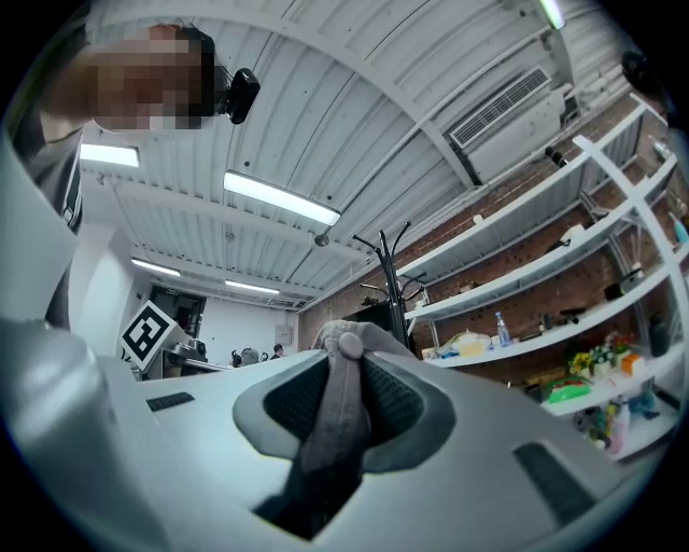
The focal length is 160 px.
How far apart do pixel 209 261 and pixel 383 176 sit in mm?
3779

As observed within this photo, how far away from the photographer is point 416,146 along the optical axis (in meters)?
1.357

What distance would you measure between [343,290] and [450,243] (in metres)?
2.515

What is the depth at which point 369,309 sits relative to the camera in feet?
6.923

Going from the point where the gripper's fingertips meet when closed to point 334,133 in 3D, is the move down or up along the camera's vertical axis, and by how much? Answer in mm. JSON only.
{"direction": "up", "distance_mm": 1392}

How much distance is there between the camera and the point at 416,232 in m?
2.115

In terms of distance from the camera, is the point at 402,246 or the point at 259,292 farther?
the point at 259,292

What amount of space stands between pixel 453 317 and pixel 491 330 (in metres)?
0.414

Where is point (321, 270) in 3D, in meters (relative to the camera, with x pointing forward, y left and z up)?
(3.612, 0.531, 0.097)

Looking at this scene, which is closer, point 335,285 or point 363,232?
point 363,232

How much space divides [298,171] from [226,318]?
15.744 feet

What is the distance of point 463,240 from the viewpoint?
1.093m

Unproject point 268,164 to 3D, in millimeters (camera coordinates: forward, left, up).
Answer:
(1466, 826, 1190)

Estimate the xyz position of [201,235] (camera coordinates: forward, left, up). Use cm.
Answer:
(226.5, 251.1, 68.2)

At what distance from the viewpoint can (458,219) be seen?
1711 mm

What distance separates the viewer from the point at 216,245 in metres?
2.541

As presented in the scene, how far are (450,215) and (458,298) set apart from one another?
1.265m

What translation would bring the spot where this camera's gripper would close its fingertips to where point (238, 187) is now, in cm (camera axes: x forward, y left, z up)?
(114.7, 99.1, 87.2)

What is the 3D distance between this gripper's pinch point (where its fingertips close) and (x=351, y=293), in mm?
3121

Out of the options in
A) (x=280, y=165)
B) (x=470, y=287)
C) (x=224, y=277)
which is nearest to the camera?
(x=470, y=287)

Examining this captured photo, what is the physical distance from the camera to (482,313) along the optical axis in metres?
1.298

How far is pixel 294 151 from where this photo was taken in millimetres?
1382

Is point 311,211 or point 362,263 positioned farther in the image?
point 362,263

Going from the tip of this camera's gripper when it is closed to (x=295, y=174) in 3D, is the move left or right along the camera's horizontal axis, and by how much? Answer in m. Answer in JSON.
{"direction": "left", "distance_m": 0.549}

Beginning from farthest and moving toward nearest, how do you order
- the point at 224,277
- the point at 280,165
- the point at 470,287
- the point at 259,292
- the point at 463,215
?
the point at 259,292 > the point at 224,277 > the point at 463,215 > the point at 280,165 > the point at 470,287

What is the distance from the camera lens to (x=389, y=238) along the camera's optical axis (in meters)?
2.732

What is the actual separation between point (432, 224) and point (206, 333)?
6.029 m
